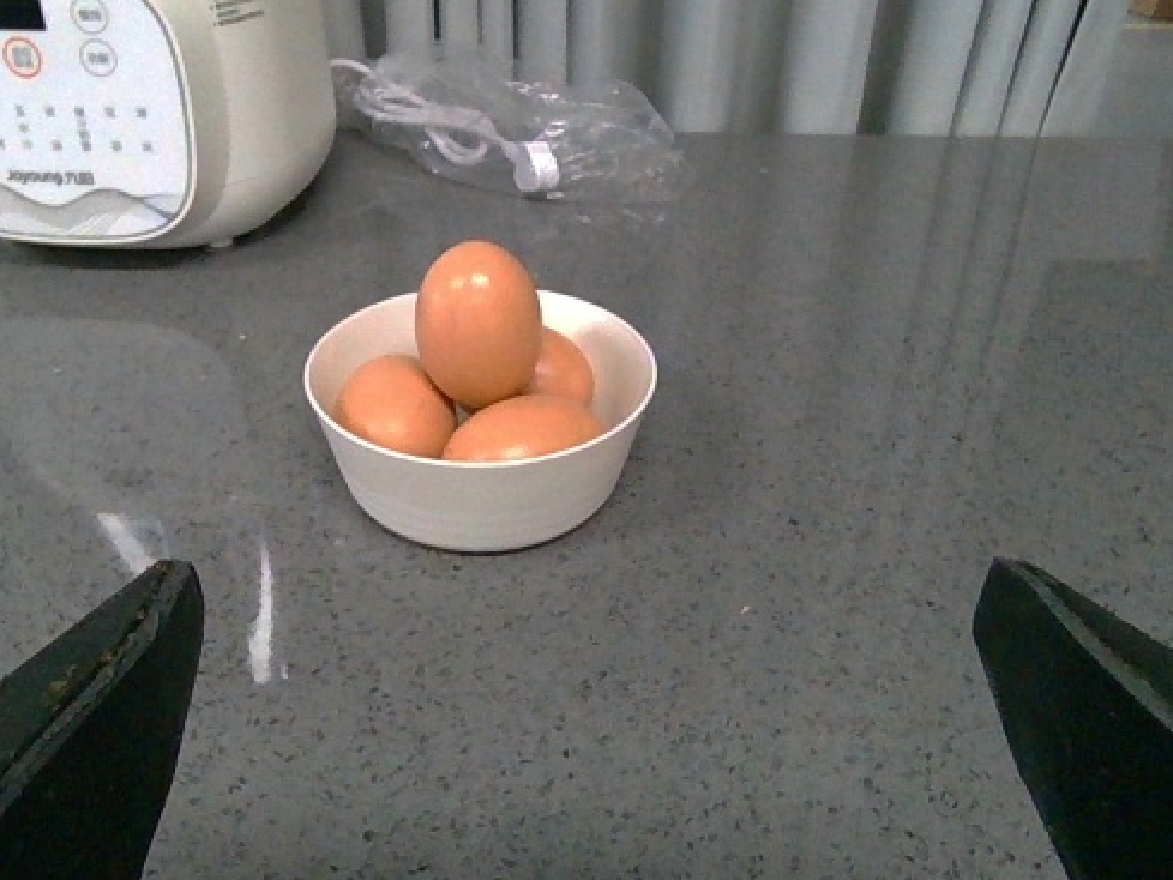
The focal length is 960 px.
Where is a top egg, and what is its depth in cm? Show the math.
Pixel: (478, 300)
Opposite edges: (478, 240), (478, 406)
Span in pixels = 406 - 240 = 166 px
Physical span ≈ 5.4 cm
Distance from the camera = focal length * physical span / span in pixels = 960 * 5.4 / 166 = 31.2 cm
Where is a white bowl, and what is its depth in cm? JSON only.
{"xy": [478, 507], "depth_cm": 28.8}
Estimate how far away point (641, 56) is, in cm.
71.8
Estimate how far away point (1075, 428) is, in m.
0.371
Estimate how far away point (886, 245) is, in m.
0.530
